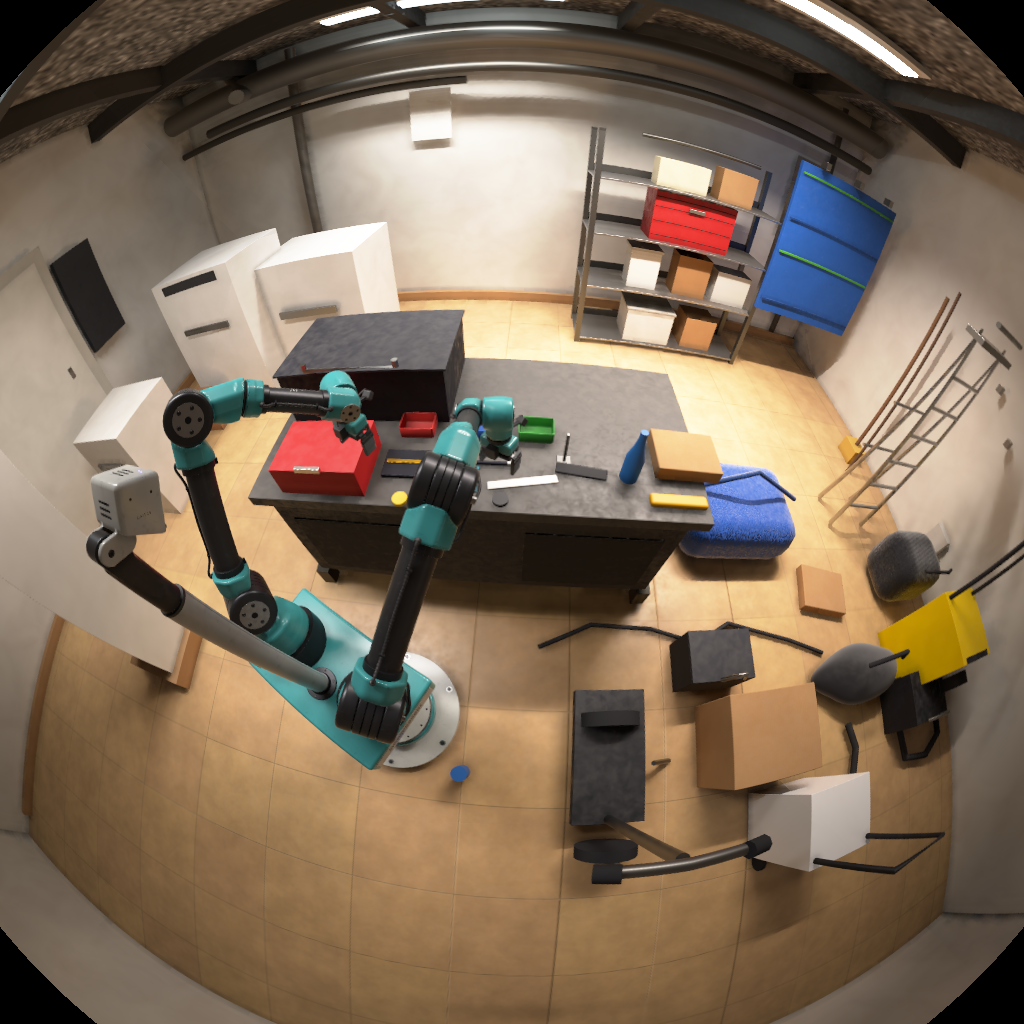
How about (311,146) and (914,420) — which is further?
(311,146)

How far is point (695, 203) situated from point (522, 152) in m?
1.529

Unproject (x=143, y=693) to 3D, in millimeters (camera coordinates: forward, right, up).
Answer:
(1433, -2159, -1063)

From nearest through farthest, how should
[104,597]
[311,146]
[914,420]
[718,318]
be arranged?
1. [104,597]
2. [914,420]
3. [311,146]
4. [718,318]

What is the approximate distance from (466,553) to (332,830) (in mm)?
1428

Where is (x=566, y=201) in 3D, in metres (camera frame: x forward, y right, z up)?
(2.789, 0.490, 2.791)

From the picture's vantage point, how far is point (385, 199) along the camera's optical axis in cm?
277.2

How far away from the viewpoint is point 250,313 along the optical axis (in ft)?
7.148

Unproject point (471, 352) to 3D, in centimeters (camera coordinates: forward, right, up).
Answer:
(307.8, -33.3, 131.1)

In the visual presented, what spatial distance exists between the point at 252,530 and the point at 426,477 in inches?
81.45

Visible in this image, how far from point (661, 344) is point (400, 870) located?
407.0 centimetres

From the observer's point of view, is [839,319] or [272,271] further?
[839,319]

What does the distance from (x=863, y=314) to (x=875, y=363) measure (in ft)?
1.704

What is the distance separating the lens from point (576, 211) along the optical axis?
9.395ft

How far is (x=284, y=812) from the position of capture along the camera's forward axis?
4.078 feet

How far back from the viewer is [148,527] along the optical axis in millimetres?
330

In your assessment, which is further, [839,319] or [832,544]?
[839,319]

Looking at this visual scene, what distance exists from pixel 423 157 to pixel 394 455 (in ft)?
10.250

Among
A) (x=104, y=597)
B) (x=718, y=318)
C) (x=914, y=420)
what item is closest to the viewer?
(x=104, y=597)

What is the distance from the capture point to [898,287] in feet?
5.973

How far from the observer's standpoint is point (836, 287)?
215.7cm

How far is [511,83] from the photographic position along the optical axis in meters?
1.855

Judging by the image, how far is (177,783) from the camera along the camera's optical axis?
1197mm
